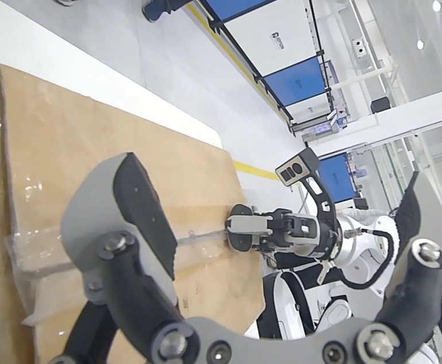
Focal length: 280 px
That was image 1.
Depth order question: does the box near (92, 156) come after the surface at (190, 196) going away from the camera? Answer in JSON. {"answer": false}
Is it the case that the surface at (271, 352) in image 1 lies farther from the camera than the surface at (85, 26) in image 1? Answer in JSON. {"answer": false}
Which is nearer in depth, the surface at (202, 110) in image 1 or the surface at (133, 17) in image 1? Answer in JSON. {"answer": "surface at (133, 17) in image 1"}
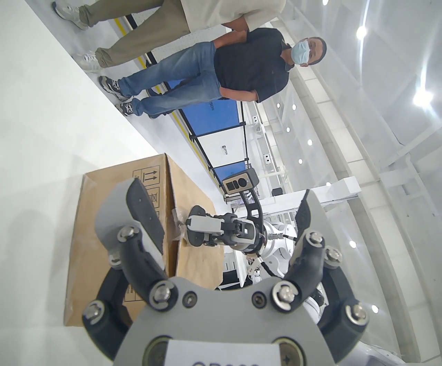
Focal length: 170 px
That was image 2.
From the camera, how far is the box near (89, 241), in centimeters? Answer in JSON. {"answer_cm": 24}
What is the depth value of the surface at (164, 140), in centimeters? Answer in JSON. {"answer_cm": 214}
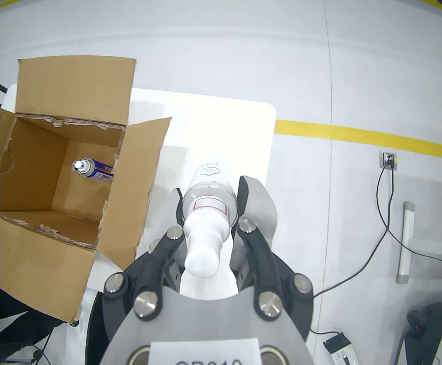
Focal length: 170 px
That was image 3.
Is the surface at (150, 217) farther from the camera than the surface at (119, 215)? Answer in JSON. {"answer": true}
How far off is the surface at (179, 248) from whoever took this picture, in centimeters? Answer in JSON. {"answer_cm": 9}
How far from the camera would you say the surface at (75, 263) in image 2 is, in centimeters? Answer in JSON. {"answer_cm": 23}
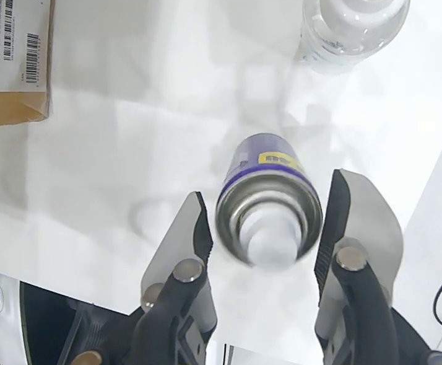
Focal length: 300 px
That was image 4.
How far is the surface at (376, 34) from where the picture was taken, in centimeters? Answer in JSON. {"answer_cm": 9}
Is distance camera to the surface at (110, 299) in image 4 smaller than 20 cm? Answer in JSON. {"answer": false}
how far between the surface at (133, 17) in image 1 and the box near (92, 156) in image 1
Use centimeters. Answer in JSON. {"answer_cm": 190}
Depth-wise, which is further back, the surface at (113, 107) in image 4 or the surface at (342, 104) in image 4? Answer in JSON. {"answer": "surface at (113, 107) in image 4"}
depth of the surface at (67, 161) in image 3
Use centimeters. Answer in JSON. {"answer_cm": 47}
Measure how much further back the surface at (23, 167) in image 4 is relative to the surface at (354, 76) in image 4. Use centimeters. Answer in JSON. {"answer_cm": 9}
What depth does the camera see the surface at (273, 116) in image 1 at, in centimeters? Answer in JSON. {"answer_cm": 439}
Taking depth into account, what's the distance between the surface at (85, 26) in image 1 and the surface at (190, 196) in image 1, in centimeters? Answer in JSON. {"answer_cm": 146}
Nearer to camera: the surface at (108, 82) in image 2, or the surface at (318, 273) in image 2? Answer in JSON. {"answer": "surface at (318, 273) in image 2"}
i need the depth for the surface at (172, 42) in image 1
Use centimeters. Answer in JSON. {"answer_cm": 209}
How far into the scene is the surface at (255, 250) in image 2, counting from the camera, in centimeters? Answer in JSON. {"answer_cm": 30}
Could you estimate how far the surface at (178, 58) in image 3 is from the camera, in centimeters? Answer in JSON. {"answer_cm": 122}
